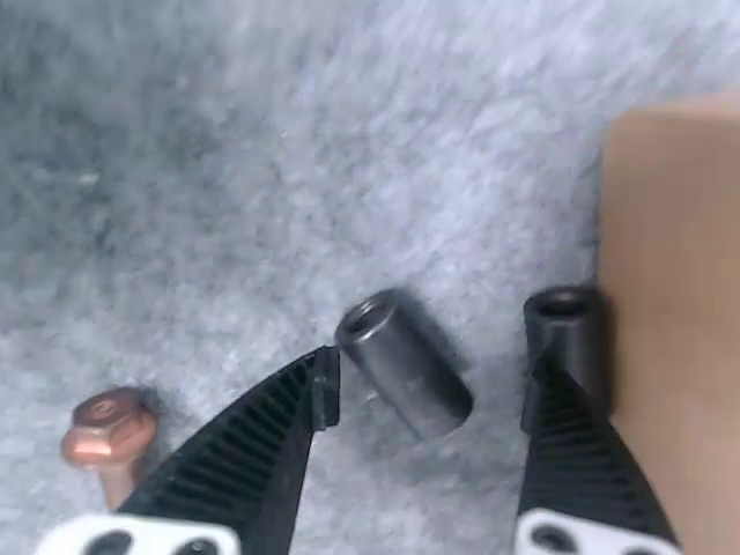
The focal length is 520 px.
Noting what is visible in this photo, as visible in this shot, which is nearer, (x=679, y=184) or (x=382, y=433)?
(x=679, y=184)

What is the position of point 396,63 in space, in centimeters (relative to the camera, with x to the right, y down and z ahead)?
(0.3, -4.4, 10.7)

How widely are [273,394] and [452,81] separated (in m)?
0.075

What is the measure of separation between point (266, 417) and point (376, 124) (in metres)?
0.064

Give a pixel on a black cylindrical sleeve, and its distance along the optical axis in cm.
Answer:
[405, 368], 11.6 cm

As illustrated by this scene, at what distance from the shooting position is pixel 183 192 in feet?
0.370

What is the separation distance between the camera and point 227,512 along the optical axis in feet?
0.262

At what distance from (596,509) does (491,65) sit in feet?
0.281

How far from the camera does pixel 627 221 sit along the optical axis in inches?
4.44

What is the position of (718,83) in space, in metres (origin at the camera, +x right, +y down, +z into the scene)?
(0.075, -0.043, 0.116)

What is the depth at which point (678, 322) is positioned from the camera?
10.0 cm

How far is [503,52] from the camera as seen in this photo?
0.358 feet

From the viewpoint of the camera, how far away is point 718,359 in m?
0.090

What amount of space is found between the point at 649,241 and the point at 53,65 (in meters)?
0.123

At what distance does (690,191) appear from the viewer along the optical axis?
9.1 cm

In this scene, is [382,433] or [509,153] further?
[382,433]

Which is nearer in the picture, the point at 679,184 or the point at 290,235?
the point at 679,184

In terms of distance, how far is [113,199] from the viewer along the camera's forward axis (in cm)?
11.2
